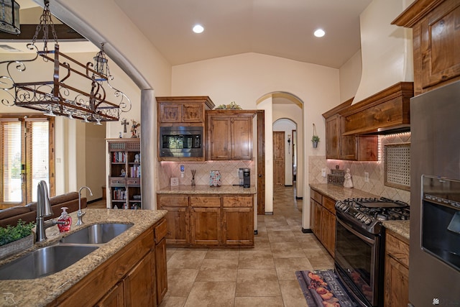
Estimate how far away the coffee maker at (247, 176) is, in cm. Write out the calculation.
Opposite edges: (246, 168), (246, 187)
Actual size ≈ 35.7 cm
Apparent size = 187 − 168 = 19 px
Focal length ≈ 220 px
Depth = focal length × actual size / apparent size = 220 × 35.7 / 19 = 413.4 cm
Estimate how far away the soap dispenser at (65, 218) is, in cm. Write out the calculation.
Opposite edges: (65, 206), (63, 232)
Actual size ≈ 20.7 cm
Apparent size = √((65 − 63)² + (232 − 206)²) = 26 px
Depth = focal length × actual size / apparent size = 220 × 20.7 / 26 = 175.2 cm
